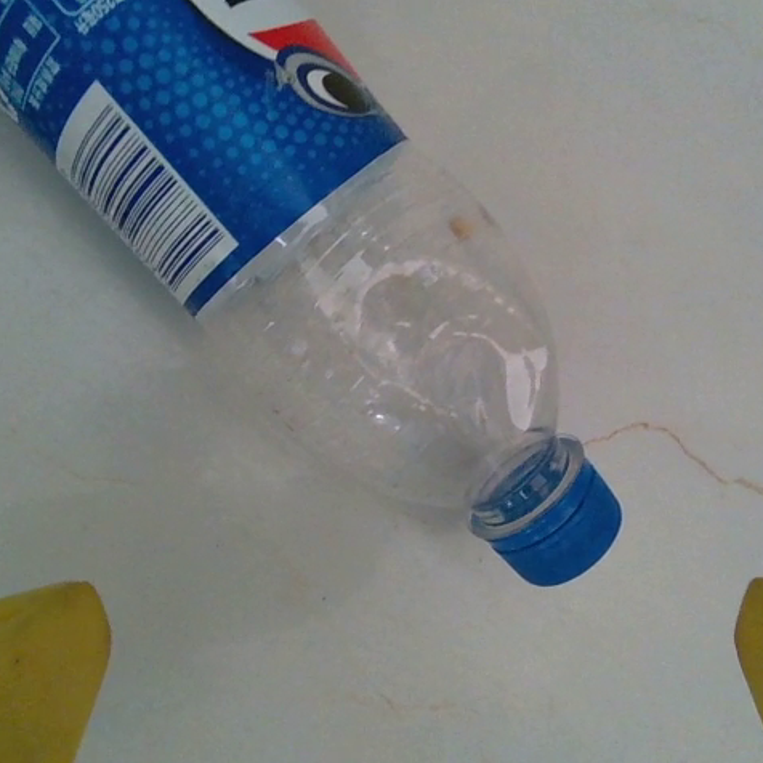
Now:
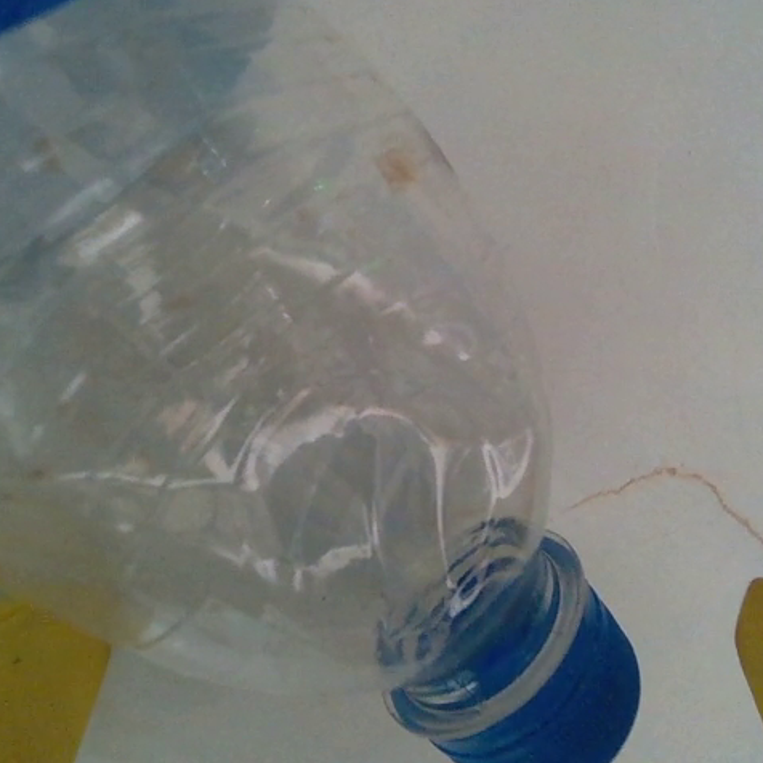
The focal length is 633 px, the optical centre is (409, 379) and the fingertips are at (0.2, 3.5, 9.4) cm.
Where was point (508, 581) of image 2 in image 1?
[537, 450]
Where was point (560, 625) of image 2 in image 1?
[567, 474]
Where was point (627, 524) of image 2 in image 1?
[615, 459]
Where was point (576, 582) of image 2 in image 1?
[579, 455]
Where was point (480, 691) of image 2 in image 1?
[521, 513]
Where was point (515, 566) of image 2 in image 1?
[541, 443]
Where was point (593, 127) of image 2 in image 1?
[575, 199]
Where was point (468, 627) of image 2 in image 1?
[510, 475]
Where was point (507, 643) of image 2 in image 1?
[535, 485]
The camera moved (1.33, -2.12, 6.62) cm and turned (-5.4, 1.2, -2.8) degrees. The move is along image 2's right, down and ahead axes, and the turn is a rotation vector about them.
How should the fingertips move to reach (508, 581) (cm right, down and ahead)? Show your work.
In image 1: (537, 450)
Lens distortion: small
Corrected for the turn = (537, 450) rotated by (5.4, -1.2, 2.8) degrees = (520, 396)
Shift in y = 396 - 581 = -185 px
Pixels from centre = 396 - 379 = 17 px
Depth = (focal length * move down - pixels from centre * move ahead) / shift = (633 * (-2.12) - 17 * 6.62) / (-185) = (-1341.96 - 112.54) / (-185) = -1454.5 / (-185) = 7.9 cm
Right of the camera = (x - centre x) * depth / focal length = (508 - 409) * 7.9 / 633 = 1.2 cm
Down from the camera = (y - centre y) * depth / focal length = (581 - 379) * 7.9 / 633 = 2.5 cm
Offset = (right, down, depth) - fingertips = (1.2, 2.5, 7.9) - (0.2, 3.5, 9.4) = (1.0, -1.0, -1.5) cm
Would the fingertips close on that exact spot? maybe
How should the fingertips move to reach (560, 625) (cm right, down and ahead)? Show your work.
In image 1: (567, 474)
Lens distortion: small
Corrected for the turn = (567, 474) rotated by (5.4, -1.2, 2.8) degrees = (548, 421)
Shift in y = 421 - 625 = -204 px
Pixels from centre = 421 - 379 = 42 px
Depth = (focal length * move down - pixels from centre * move ahead) / shift = (633 * (-2.12) - 42 * 6.62) / (-204) = (-1341.96 - 278.04) / (-204) = -1620 / (-204) = 7.9 cm
Right of the camera = (x - centre x) * depth / focal length = (560 - 409) * 7.9 / 633 = 1.9 cm
Down from the camera = (y - centre y) * depth / focal length = (625 - 379) * 7.9 / 633 = 3.1 cm
Offset = (right, down, depth) - fingertips = (1.9, 3.1, 7.9) - (0.2, 3.5, 9.4) = (1.7, -0.4, -1.5) cm
Would the fingertips close on that exact spot? yes
